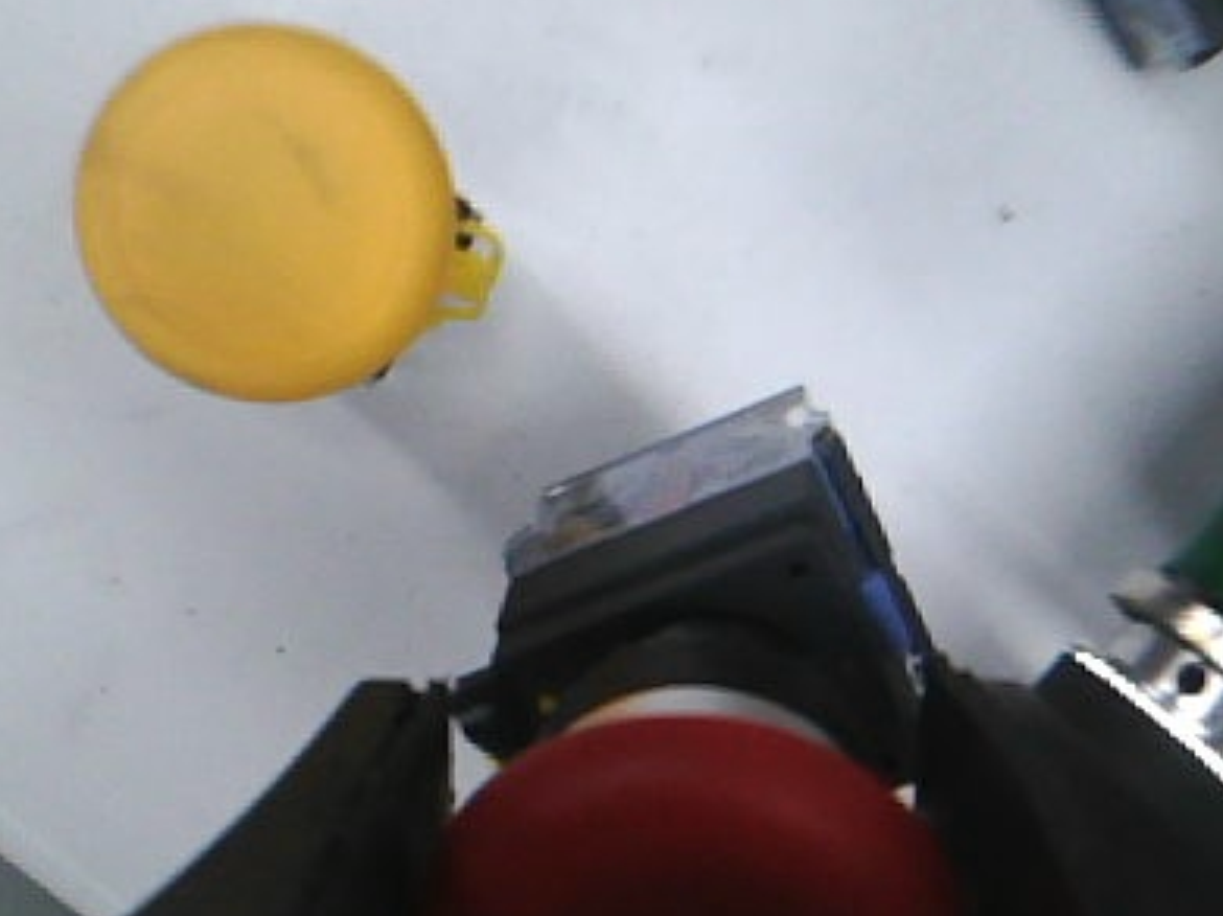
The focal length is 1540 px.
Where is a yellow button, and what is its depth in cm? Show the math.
Position in the image: (277, 236)
Opposite edges: (172, 48), (361, 381)
Apparent size = √((361 - 172)² + (381 - 48)²) = 383 px
Real size ≈ 3.9 cm
Depth = focal length × real size / apparent size = 1540 × 3.9 / 383 = 15.7 cm
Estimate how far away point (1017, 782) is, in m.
0.102
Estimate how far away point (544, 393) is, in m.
0.243
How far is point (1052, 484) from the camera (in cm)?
25.7
